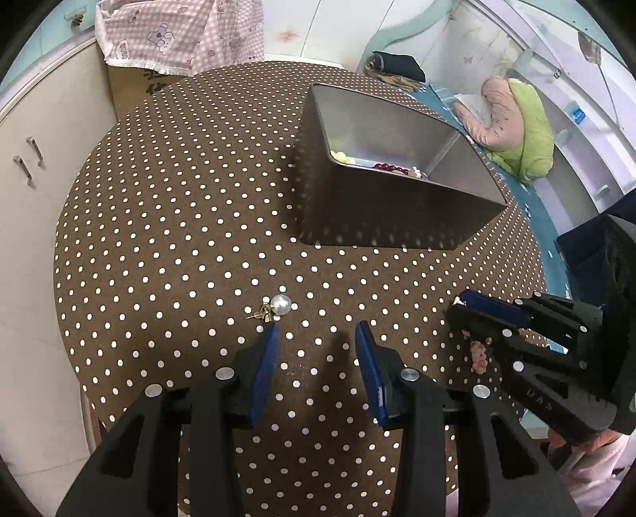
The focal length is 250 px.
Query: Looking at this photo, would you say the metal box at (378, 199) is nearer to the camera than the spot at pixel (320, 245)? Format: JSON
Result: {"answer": true}
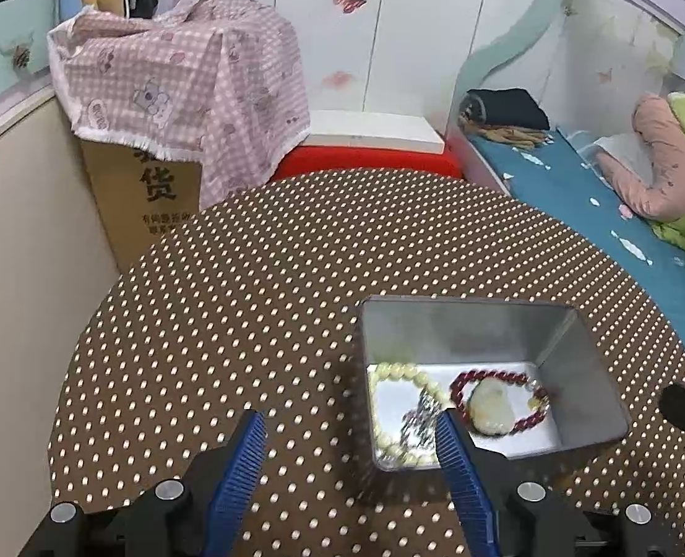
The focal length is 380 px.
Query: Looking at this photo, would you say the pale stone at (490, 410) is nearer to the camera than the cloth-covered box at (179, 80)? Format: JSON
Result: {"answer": true}
